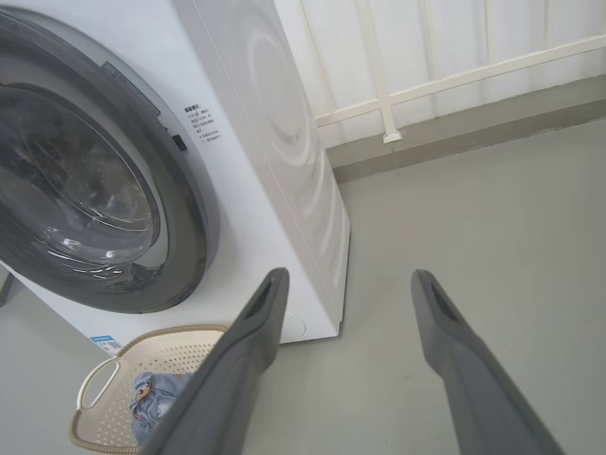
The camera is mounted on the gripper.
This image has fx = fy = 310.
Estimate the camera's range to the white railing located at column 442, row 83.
996 millimetres, roughly.
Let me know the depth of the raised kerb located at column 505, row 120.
It's 935 millimetres away.
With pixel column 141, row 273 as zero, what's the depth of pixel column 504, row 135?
By about 403 millimetres.
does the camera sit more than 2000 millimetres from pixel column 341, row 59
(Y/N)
N.
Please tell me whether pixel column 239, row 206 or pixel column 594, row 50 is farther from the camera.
That would be pixel column 594, row 50.
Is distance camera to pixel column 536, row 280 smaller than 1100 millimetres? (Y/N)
Y.
